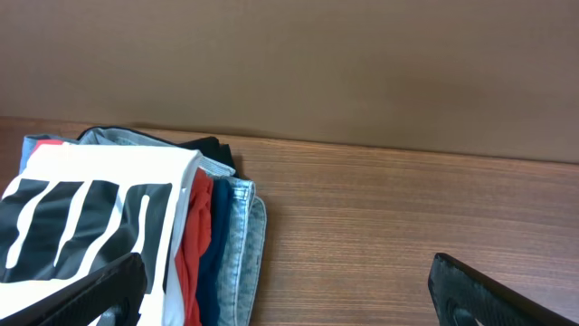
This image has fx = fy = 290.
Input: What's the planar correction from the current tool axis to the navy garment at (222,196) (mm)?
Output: left by 69mm / down by 91mm
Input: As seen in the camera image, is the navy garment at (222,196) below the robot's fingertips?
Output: nope
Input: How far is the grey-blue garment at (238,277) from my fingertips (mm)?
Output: about 219mm
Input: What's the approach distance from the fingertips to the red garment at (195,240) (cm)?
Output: about 13.3cm
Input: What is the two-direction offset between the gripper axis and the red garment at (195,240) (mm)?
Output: left by 83mm / down by 104mm
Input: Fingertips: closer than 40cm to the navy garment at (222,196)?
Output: yep
